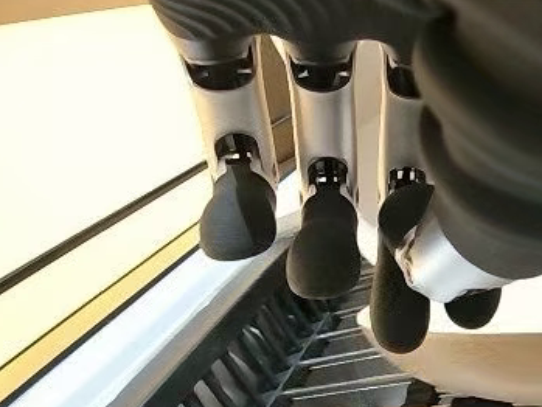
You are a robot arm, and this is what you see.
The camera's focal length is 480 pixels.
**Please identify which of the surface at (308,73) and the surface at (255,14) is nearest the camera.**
surface at (255,14)

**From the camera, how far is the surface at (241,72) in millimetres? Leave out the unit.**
133

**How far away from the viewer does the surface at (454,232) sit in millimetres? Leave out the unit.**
76

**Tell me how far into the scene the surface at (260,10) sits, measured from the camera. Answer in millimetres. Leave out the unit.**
88

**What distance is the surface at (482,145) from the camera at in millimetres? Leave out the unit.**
59

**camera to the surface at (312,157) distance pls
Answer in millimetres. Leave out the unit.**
164

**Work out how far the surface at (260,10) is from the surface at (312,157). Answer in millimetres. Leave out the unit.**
79

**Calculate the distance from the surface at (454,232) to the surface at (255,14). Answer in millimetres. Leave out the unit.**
50

